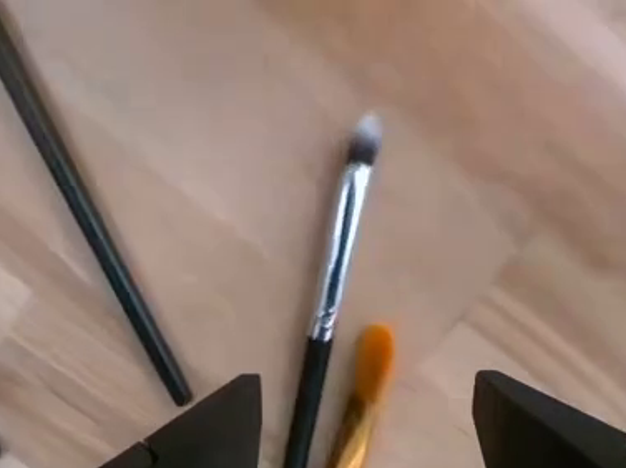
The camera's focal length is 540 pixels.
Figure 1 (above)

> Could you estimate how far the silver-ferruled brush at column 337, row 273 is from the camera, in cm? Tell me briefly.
Approximately 12.9 cm.
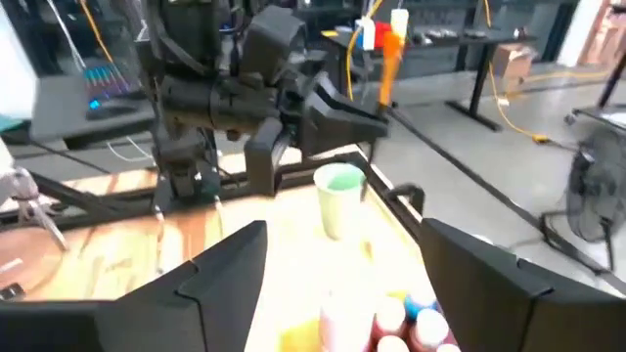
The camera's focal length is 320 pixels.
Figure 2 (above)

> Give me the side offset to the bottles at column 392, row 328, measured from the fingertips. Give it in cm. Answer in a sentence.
My estimate is 6.0 cm to the right.
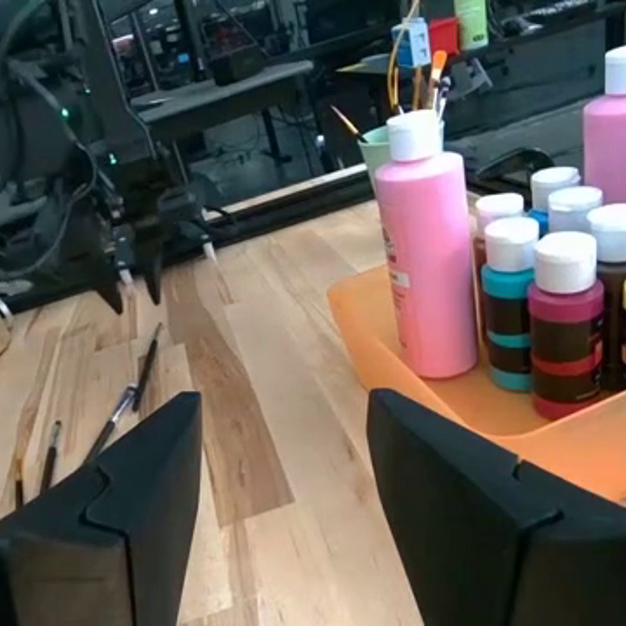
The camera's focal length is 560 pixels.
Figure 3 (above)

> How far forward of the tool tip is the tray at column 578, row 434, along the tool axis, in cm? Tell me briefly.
Around 9.4 cm forward.
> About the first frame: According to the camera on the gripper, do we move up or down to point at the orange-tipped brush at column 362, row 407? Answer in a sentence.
Nudge it down.
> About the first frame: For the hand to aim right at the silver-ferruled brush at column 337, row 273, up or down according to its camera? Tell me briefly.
Should be up.
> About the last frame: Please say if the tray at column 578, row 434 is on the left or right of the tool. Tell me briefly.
Easy: right.
